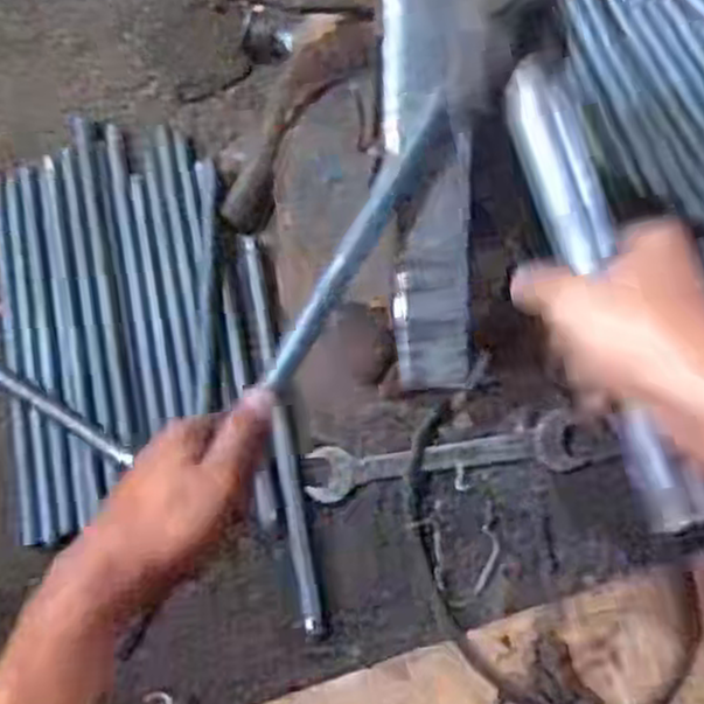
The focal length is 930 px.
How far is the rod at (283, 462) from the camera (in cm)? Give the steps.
Edge pixels: (247, 238), (318, 639)
Actual size across the view: about 35.1 cm
Size in pixels = sqrt((318 - 247)^2 + (639 - 238)^2) = 407 px
Depth = focal length * actual size / size in pixels = 930 * 35.1 / 407 = 80.2 cm
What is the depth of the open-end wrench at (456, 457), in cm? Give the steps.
Edge pixels: (309, 497), (596, 452)
Actual size across the view: about 24.7 cm
Size in pixels = sqrt((596 - 309)^2 + (497 - 452)^2) = 291 px
Depth = focal length * actual size / size in pixels = 930 * 24.7 / 291 = 78.9 cm
